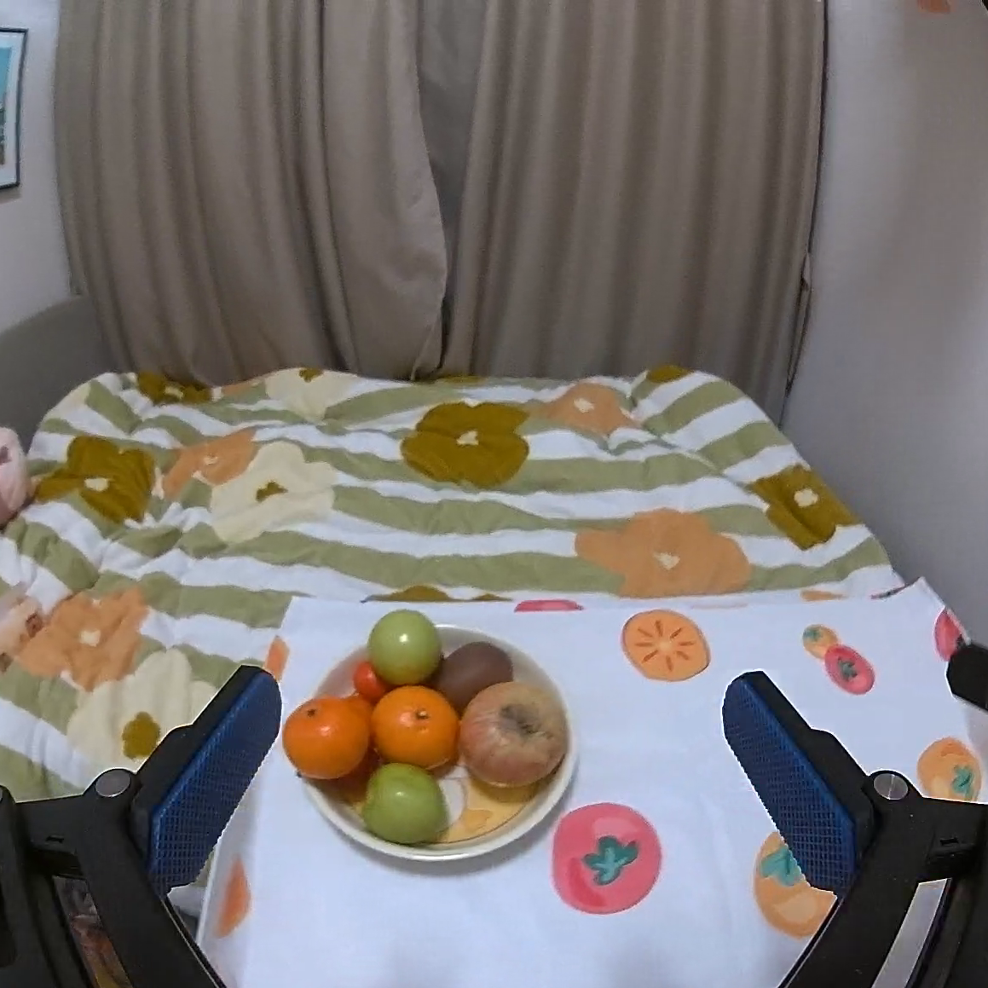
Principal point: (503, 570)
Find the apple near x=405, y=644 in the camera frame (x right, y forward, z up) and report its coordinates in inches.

(-2.7, 14.0, -3.3)

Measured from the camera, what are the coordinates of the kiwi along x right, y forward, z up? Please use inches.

(-0.9, 15.0, -4.3)

